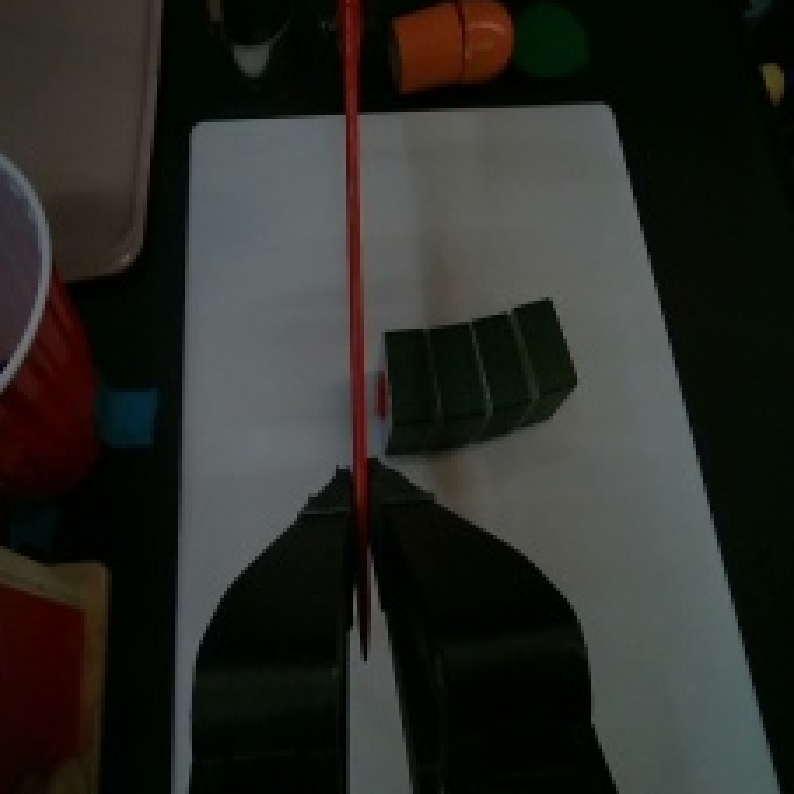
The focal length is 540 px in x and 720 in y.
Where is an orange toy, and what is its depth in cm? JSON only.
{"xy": [449, 40], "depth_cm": 32.1}
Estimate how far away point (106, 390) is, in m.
0.286
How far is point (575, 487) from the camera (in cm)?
26.5
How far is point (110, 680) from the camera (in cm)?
24.7
